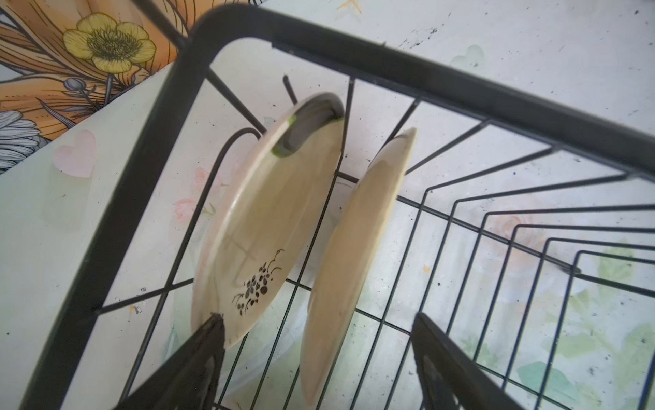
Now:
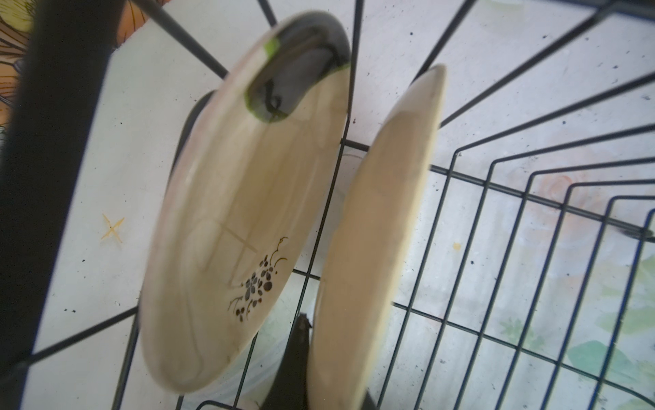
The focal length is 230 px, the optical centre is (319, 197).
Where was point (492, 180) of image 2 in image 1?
[455, 216]
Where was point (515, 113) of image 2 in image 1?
[476, 162]
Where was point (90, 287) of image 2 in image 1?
hidden
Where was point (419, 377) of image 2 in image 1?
[389, 386]
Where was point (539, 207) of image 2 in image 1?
[494, 241]
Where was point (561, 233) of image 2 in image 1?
[508, 265]
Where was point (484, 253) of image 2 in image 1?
[449, 276]
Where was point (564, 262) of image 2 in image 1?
[514, 290]
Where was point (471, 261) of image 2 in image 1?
[438, 283]
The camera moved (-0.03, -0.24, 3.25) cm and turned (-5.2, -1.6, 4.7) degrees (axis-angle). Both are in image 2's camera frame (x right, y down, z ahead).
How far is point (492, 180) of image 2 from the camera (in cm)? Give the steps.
Same point in image 1: (455, 216)
Lens distortion: small
Corrected for the turn = (455, 216) rotated by (5.2, 1.6, -4.7) degrees = (464, 184)
Shift in x = 464 − 492 = -28 px
Pixels from centre = 464 − 319 = 145 px
Depth = (focal length × move right − pixels from centre × move ahead) ÷ shift = (230 × (-0.03) − 145 × 3.25) ÷ (-28) = (-6.9 − 471.25) ÷ (-28) = -478.15 ÷ (-28) = 17.1 cm
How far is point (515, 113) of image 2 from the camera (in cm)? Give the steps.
Same point in image 1: (476, 162)
Lens distortion: small
Corrected for the turn = (476, 162) rotated by (5.2, 1.6, -4.7) degrees = (485, 126)
Shift in x = 485 − 515 = -30 px
Pixels from centre = 485 − 319 = 166 px
Depth = (focal length × move right − pixels from centre × move ahead) ÷ shift = (230 × (-0.03) − 166 × 3.25) ÷ (-30) = (-6.9 − 539.5) ÷ (-30) = -546.4 ÷ (-30) = 18.2 cm
